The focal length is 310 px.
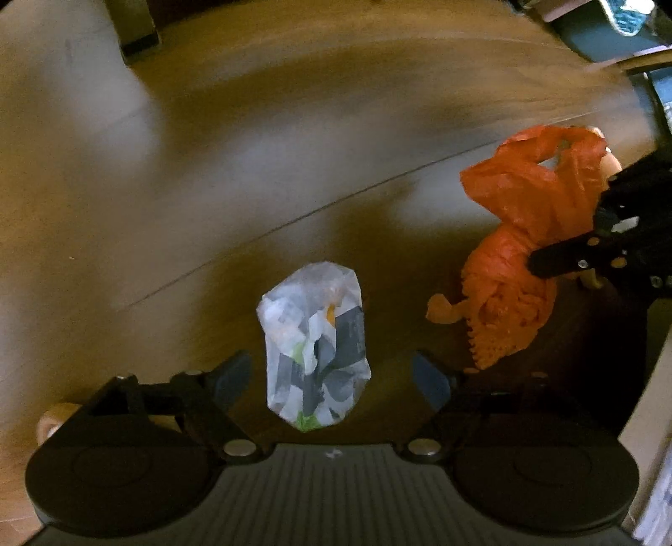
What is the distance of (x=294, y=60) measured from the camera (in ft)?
0.739

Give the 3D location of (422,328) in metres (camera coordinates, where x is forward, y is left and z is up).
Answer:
(0.277, -0.083, -0.044)

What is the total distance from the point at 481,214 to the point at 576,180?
0.553 feet

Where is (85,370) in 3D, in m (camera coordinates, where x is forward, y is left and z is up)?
(0.194, 0.206, -0.075)

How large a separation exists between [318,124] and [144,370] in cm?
24.5

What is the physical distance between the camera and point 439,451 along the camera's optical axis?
0.057 meters

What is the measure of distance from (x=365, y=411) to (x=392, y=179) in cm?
20.8

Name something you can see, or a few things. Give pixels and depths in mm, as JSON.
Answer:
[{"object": "orange bag", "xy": [524, 201], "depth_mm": 148}]

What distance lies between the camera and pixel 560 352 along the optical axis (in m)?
0.330

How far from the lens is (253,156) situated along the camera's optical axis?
0.737 ft

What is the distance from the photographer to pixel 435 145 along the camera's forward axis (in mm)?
269

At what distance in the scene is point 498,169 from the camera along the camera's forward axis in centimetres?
15.2

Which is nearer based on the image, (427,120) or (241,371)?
(241,371)

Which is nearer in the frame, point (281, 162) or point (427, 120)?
point (281, 162)

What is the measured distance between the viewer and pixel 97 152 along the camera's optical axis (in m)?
0.185

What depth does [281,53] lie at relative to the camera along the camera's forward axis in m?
0.221

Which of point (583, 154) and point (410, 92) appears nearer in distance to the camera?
point (583, 154)

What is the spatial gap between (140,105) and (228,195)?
11.5 centimetres
